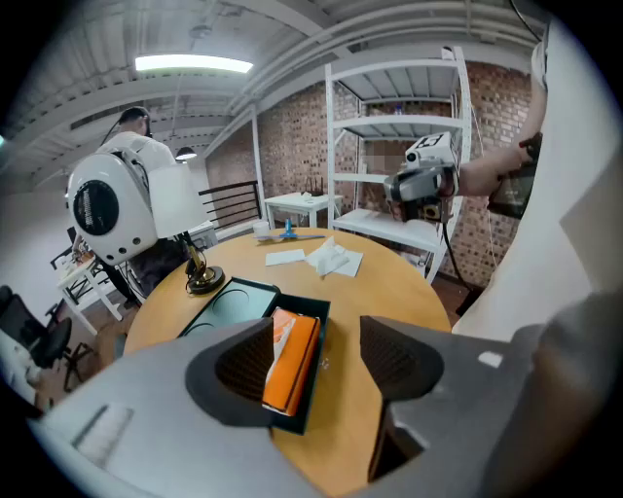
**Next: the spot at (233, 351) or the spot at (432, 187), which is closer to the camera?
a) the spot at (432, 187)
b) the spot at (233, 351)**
b

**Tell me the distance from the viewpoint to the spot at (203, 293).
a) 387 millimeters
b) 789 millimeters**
a

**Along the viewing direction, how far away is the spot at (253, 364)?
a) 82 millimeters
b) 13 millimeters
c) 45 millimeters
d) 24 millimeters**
a

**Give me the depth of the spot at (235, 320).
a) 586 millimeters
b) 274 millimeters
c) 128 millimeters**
b

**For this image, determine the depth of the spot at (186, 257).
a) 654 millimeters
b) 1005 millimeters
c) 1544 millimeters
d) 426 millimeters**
a

